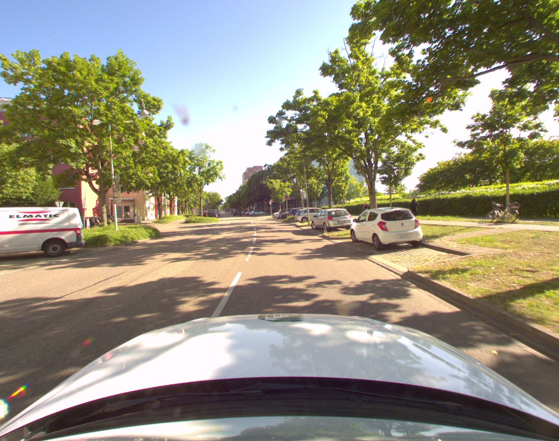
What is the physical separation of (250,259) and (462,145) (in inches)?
482

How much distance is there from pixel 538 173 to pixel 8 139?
4434 centimetres

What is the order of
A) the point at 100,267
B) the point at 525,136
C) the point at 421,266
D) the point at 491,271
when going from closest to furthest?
1. the point at 491,271
2. the point at 421,266
3. the point at 100,267
4. the point at 525,136

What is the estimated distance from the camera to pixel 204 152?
38343 millimetres

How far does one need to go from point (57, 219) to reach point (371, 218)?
12.4m

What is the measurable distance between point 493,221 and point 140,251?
16569 mm

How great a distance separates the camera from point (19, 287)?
21.0 feet

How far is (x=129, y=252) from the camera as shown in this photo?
11.8 meters

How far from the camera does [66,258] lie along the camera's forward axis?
1040cm

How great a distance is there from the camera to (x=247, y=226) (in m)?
25.1

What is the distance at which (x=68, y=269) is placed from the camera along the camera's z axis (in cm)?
828

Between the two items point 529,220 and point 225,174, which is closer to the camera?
point 529,220

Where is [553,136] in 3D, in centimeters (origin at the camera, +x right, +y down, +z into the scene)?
(2926, -894, 2950)

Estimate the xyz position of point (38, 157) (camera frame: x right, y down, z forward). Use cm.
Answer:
(-1454, -376, 1640)

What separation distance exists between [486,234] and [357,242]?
4647 mm

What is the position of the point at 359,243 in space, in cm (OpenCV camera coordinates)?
(342, 95, 1184)

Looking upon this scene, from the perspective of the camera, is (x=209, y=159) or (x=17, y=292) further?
(x=209, y=159)

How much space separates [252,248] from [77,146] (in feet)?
33.9

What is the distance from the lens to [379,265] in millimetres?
7481

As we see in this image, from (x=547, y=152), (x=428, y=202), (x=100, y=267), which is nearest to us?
(x=100, y=267)

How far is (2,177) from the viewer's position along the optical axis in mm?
20753

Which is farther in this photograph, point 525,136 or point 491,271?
point 525,136

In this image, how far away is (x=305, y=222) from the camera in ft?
88.1
